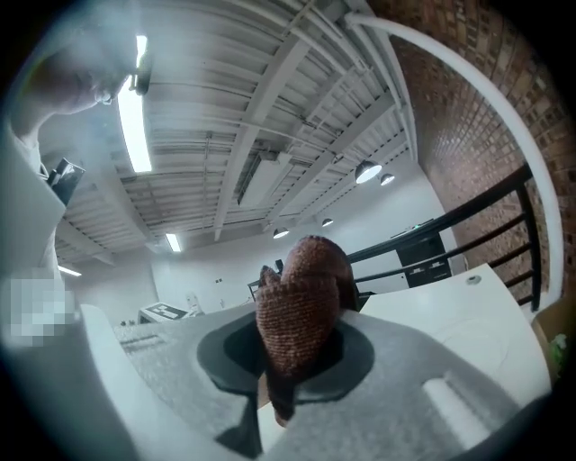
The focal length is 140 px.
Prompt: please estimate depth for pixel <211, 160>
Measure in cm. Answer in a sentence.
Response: The distance between the lens and pixel <211, 160> is 185.9 centimetres.

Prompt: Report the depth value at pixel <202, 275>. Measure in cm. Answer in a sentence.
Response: The camera sees pixel <202, 275> at a depth of 379.1 centimetres.

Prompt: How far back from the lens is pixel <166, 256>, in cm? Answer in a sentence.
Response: Looking through the camera, pixel <166, 256> is about 330.1 centimetres away.

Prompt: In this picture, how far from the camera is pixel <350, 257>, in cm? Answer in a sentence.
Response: In this image, the depth of pixel <350, 257> is roughly 108.1 centimetres.

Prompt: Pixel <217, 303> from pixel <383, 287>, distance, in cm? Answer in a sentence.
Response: The distance separating pixel <217, 303> and pixel <383, 287> is roughly 622.1 centimetres.

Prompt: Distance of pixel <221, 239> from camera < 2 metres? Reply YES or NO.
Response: NO

